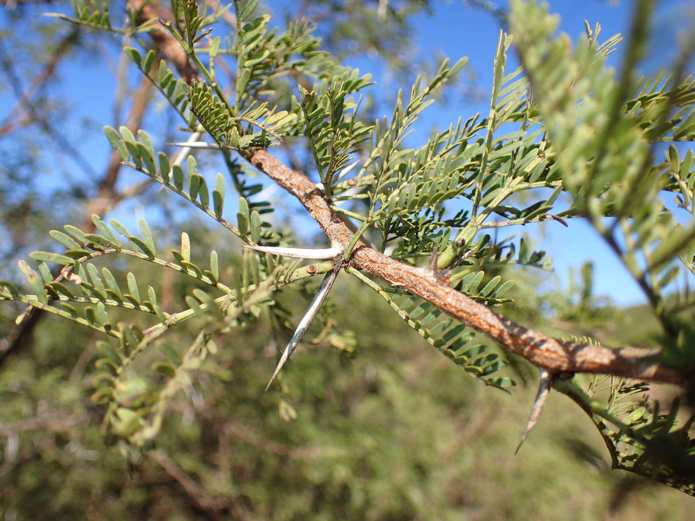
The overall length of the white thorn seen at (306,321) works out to 3 cm.
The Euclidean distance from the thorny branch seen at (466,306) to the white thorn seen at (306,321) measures 3 cm.
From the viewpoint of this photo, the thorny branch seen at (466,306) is 8 cm away.
